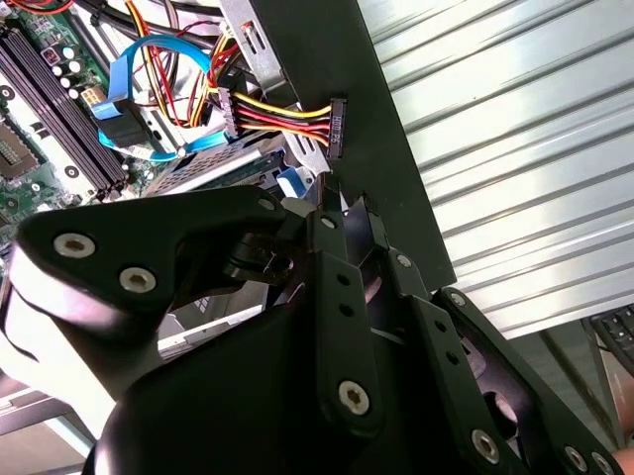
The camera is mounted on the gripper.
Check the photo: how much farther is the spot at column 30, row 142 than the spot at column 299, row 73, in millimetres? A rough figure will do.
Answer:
176 millimetres
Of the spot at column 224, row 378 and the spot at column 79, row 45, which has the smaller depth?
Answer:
The spot at column 224, row 378
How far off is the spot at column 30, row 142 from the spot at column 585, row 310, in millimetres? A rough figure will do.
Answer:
588 millimetres
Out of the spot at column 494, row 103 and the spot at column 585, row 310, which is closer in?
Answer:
The spot at column 494, row 103
